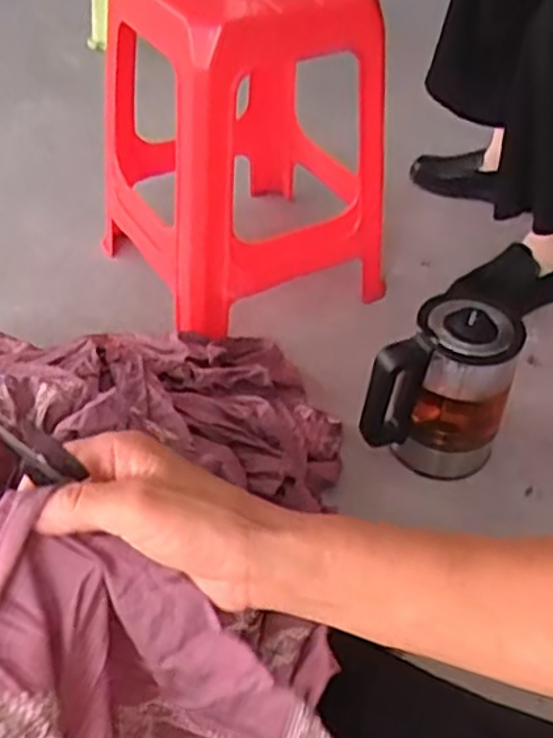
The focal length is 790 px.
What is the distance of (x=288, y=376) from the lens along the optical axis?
1.063 meters

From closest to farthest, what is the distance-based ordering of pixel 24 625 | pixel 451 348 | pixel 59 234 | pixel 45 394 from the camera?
pixel 24 625, pixel 45 394, pixel 451 348, pixel 59 234

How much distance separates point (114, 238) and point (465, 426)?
0.620 m

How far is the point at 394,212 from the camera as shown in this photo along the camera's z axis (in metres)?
1.397

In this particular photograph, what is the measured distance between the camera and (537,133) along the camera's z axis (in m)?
1.161

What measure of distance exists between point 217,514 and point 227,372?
70.8 cm

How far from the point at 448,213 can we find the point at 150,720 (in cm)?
114.1

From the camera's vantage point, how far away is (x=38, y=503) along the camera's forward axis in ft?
1.034

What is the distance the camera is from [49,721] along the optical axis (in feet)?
0.972

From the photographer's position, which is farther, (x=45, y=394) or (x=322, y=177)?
(x=322, y=177)

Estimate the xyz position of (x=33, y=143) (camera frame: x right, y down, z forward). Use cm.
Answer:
(-45.9, -42.5, 151.2)

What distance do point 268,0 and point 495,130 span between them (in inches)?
21.79

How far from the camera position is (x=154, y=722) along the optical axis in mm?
412

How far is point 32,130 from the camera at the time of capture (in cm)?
151.7

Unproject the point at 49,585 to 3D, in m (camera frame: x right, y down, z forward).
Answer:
(-0.091, 0.086, 0.312)

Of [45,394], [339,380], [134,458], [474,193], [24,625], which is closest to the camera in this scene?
[24,625]

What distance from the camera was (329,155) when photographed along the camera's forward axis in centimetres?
124.4

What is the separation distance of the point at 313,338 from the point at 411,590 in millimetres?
835

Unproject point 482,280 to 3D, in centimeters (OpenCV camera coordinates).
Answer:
(30.8, -13.2, 119.8)

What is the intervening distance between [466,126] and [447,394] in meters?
0.628

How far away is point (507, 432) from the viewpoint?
0.999 meters

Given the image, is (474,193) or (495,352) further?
(474,193)

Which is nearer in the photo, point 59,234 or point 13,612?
point 13,612
